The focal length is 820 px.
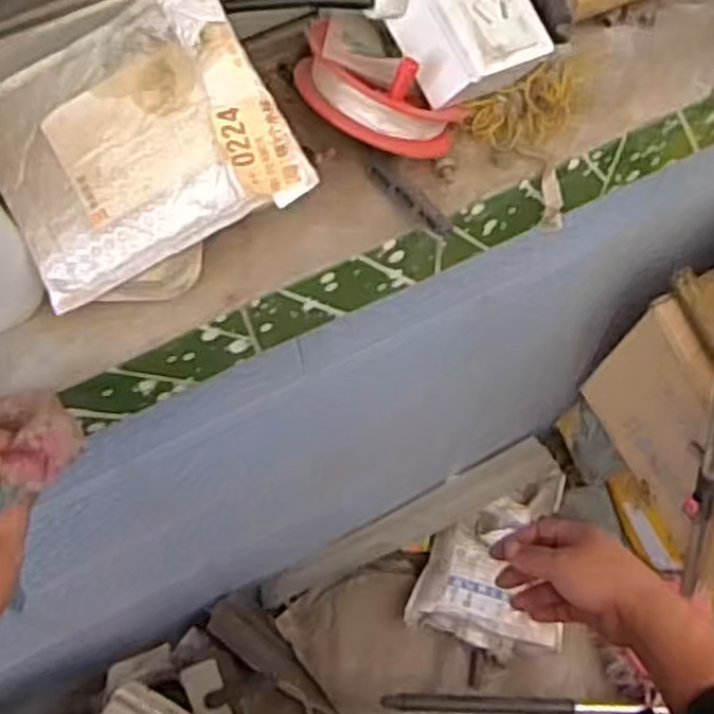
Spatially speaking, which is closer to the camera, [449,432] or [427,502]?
[449,432]

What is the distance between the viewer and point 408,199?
545 mm

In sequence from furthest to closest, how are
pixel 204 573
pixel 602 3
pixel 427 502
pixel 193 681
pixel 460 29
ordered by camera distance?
pixel 427 502 → pixel 204 573 → pixel 193 681 → pixel 602 3 → pixel 460 29

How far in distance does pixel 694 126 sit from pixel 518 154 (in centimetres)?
15.9

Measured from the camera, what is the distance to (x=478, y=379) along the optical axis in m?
1.10

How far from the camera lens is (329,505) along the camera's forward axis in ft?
3.98

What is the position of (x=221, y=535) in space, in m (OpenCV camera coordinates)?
(-0.182, 0.241, 1.101)

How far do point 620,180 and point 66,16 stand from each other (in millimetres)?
403

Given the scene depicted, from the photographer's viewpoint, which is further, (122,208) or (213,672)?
(213,672)

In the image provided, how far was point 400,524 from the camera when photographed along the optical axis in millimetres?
1342

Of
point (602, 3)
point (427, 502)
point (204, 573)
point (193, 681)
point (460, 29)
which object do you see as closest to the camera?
point (460, 29)

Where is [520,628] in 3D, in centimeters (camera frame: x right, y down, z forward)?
(26.2, 43.5, 128.4)

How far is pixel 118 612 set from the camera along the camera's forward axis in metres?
1.12

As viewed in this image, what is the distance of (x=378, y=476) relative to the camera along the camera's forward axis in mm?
1205

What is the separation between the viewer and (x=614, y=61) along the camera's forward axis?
60.0 centimetres

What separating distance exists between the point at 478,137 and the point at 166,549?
2.286 ft

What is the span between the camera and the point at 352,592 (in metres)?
1.32

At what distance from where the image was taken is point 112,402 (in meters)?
0.55

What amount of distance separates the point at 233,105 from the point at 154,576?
0.77 m

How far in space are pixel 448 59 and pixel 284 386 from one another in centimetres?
40.4

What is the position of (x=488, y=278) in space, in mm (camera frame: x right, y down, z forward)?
(131, -78, 813)

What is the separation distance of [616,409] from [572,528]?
0.60 meters

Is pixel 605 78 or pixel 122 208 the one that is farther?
pixel 605 78
